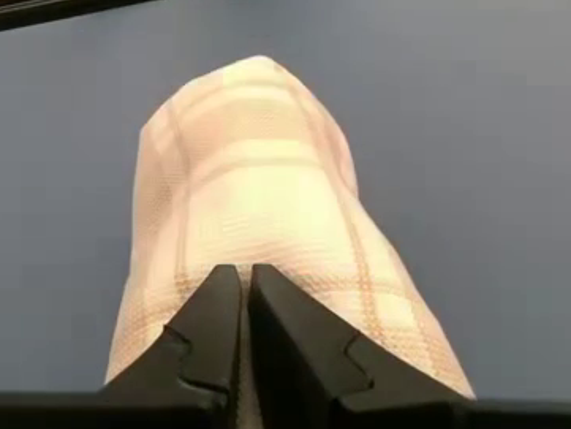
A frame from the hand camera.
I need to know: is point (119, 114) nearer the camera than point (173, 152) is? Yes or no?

No.

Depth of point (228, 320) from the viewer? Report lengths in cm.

7.9

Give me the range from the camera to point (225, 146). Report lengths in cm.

13.0

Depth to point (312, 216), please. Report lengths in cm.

11.1

